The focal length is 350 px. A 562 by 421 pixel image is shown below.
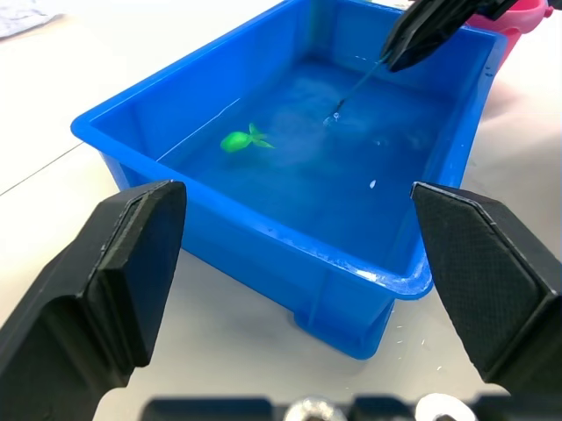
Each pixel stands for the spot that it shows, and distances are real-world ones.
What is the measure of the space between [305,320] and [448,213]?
0.432ft

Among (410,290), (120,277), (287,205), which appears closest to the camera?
(120,277)

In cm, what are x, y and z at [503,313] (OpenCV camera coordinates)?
(4.0, 1.9, 6.2)

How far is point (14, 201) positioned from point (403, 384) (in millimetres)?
295

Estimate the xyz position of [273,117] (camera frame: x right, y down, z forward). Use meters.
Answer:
(-0.008, -0.083, 0.317)

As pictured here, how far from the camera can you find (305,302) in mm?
181

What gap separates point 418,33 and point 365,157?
9.6 centimetres

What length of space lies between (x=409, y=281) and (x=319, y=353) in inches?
3.21

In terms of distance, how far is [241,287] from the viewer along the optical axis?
0.21 meters

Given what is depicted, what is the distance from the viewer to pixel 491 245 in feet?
0.21

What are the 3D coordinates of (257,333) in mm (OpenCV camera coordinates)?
(-14, 70, 194)

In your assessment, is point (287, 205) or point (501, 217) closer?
point (501, 217)

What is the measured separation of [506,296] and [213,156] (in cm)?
24.0

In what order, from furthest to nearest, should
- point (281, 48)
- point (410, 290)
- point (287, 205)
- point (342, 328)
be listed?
point (281, 48) > point (287, 205) > point (342, 328) > point (410, 290)

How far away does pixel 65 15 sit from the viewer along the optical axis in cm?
48.8

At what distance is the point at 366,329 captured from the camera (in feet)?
0.56

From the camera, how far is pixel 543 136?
0.33 meters

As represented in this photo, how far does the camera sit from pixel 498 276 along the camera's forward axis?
2.49 inches

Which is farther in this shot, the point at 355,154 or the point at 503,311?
the point at 355,154

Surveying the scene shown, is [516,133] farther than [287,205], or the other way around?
[516,133]

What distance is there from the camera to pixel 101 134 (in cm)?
18.0

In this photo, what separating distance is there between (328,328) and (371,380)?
33mm

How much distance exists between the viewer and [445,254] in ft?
0.27
